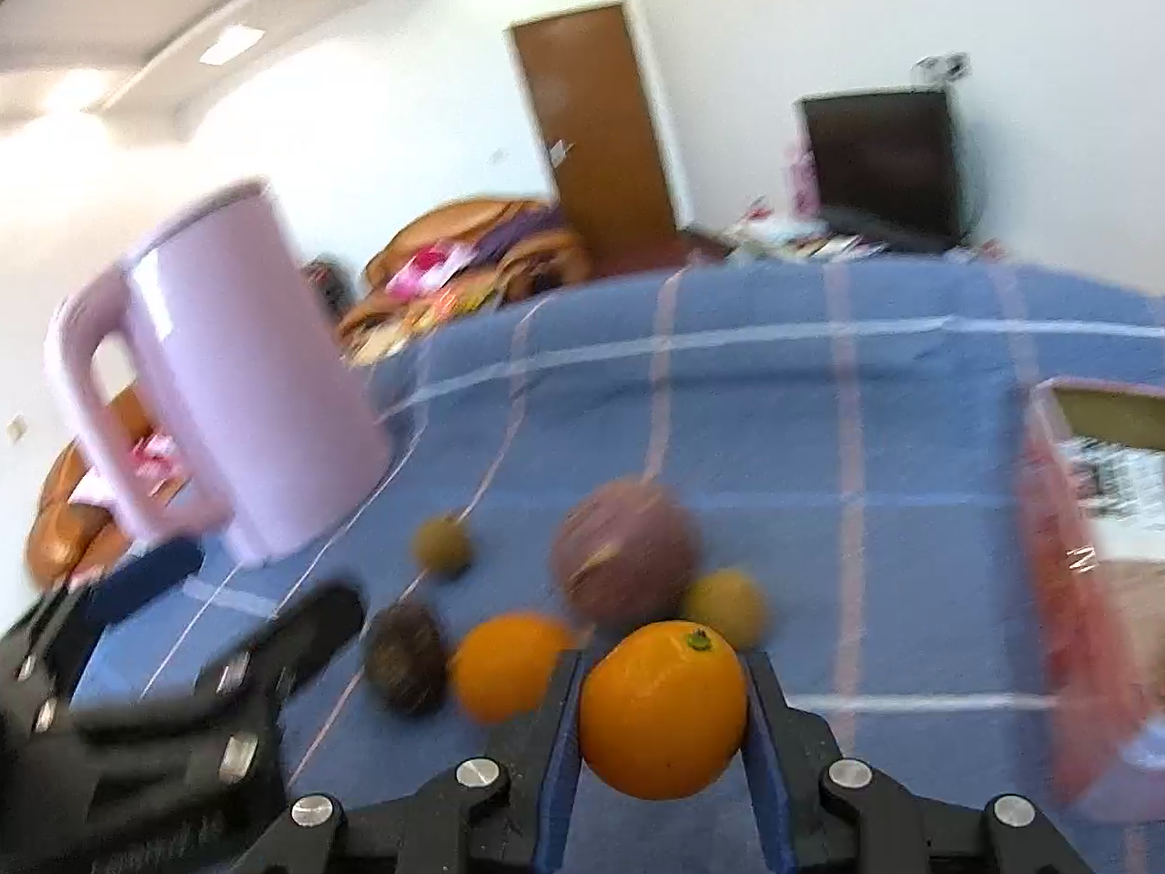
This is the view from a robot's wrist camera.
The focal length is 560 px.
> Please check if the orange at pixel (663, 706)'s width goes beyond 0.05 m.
Nope
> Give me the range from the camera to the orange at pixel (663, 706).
That's 0.093 m.
